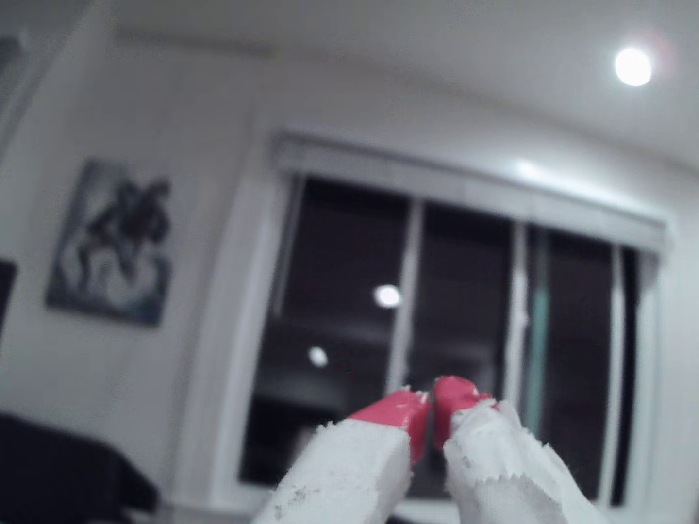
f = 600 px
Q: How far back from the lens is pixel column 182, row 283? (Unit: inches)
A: 70.1 inches.
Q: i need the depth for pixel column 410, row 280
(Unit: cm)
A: 186.3 centimetres.
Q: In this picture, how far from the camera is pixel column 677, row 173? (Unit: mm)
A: 2080 millimetres.
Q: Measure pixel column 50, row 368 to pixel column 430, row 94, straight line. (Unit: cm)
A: 160.2 centimetres.
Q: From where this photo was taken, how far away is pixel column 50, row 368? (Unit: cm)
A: 165.8 centimetres.
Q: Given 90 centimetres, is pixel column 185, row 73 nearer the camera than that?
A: No.
